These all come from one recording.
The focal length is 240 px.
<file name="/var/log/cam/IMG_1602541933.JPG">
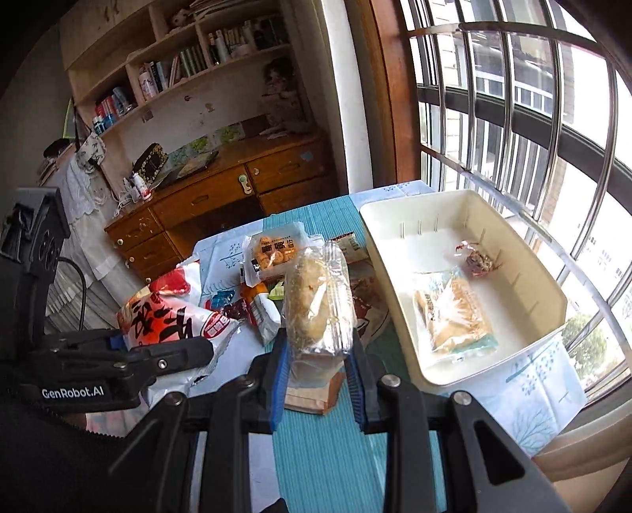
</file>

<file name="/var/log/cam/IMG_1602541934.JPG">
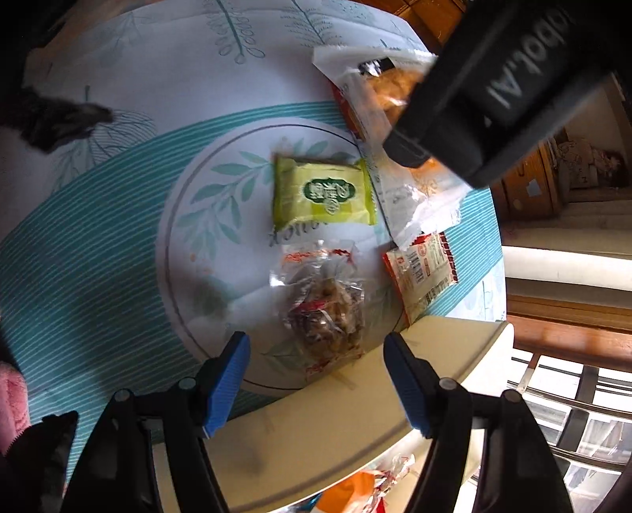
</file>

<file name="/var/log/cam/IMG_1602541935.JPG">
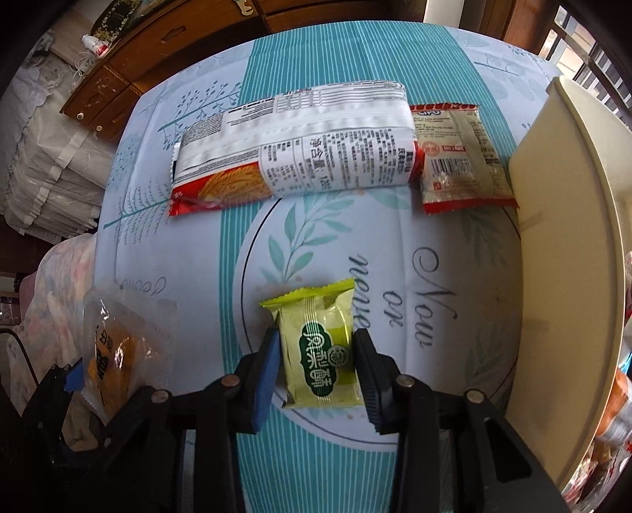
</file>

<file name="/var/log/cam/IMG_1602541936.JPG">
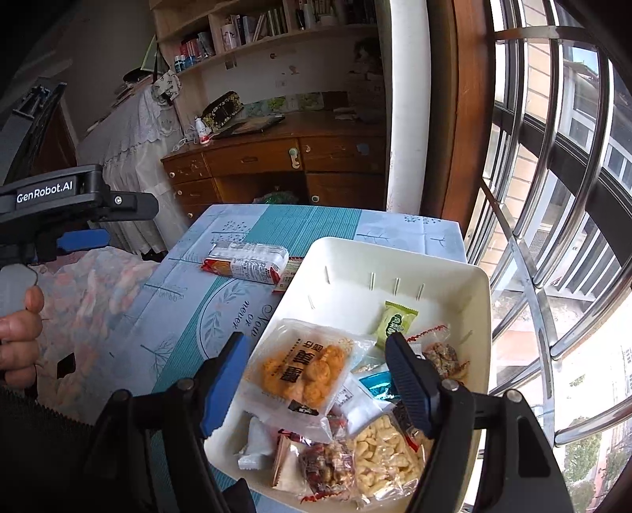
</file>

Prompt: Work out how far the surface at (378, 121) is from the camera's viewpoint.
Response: 80.1cm

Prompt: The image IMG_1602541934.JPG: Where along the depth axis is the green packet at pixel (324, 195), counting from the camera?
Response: 14.6cm

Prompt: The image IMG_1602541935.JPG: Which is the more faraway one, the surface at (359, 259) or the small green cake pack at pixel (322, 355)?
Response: the surface at (359, 259)

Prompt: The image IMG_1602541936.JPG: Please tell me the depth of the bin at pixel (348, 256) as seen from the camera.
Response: 34.4cm

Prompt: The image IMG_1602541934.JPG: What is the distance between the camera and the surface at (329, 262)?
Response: 14.6cm

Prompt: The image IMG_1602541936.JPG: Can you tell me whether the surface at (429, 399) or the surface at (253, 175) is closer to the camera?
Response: the surface at (429, 399)

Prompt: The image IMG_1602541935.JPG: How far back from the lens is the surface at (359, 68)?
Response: 15.2cm

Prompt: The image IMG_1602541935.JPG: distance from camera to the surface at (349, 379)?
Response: 10.3cm

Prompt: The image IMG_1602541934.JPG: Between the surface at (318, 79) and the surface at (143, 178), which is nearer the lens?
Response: the surface at (143, 178)

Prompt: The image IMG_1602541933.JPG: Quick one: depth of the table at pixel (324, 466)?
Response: 21.6cm

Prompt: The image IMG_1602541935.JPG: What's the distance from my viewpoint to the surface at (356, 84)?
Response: 10.8cm

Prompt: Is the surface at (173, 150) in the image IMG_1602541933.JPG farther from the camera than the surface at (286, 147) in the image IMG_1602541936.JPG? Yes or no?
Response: yes

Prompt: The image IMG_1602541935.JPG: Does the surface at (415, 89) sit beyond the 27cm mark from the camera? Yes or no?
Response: no

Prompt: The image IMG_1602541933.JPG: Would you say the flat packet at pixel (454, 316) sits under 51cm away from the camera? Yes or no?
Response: yes

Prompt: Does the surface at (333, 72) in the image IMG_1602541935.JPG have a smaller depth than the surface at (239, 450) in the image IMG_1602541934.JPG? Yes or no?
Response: no

